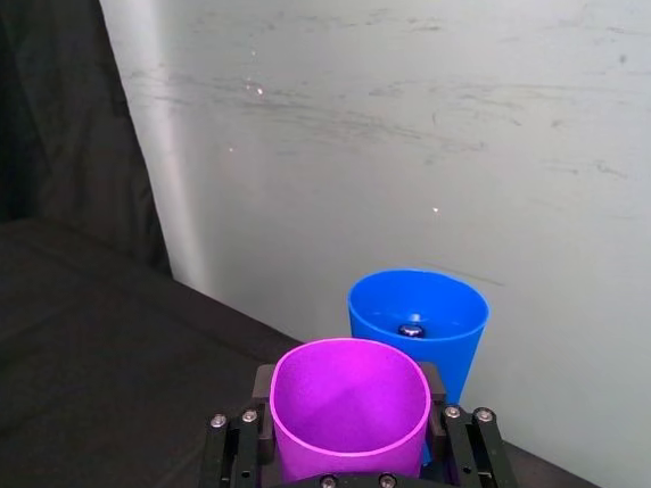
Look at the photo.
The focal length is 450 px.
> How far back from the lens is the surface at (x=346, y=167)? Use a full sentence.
The distance from the camera to the surface at (x=346, y=167) is 69.3cm.
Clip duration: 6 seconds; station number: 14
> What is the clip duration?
6 seconds
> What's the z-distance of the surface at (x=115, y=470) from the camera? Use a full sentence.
The depth of the surface at (x=115, y=470) is 32.5cm.
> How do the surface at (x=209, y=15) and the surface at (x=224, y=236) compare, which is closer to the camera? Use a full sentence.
Comparing the surface at (x=209, y=15) and the surface at (x=224, y=236), the smaller distance from the camera belongs to the surface at (x=209, y=15).
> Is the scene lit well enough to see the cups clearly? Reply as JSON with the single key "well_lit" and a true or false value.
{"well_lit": true}
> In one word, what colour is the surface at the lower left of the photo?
Black
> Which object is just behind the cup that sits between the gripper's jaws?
A blue cup
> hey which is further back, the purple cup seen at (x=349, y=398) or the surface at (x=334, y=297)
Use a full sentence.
Between the surface at (x=334, y=297) and the purple cup seen at (x=349, y=398), the one that lies farther from the camera is the surface at (x=334, y=297).
